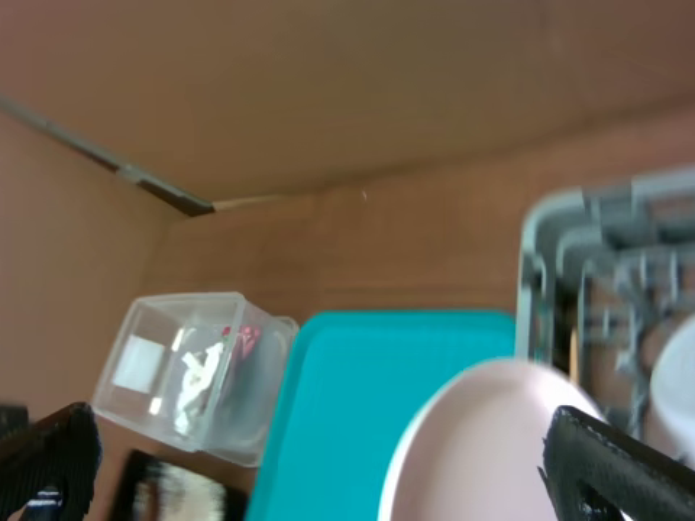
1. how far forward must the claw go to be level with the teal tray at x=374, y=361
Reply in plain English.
For the fingertips to be even with the teal tray at x=374, y=361, the arm must advance 34.6 centimetres.
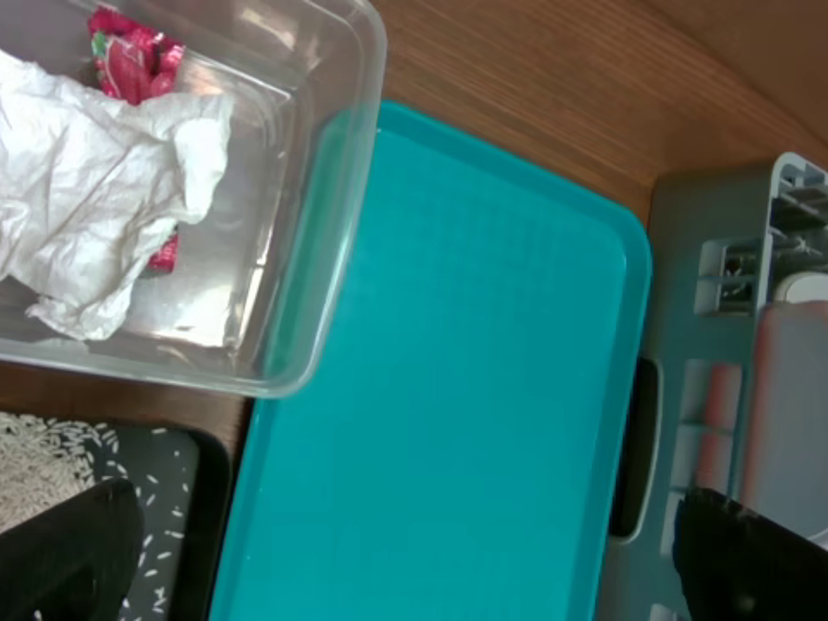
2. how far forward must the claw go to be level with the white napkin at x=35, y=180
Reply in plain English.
For the fingertips to be even with the white napkin at x=35, y=180, the arm must advance 17.2 centimetres.
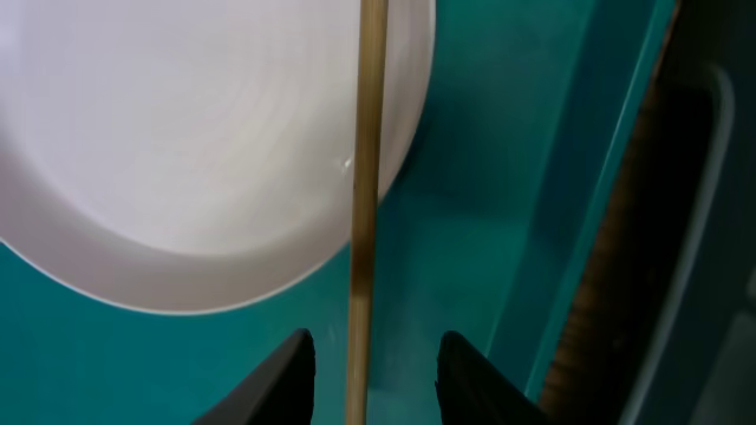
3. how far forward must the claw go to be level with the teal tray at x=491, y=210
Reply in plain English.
For the fingertips to be even with the teal tray at x=491, y=210, the arm must advance 5.1 centimetres.
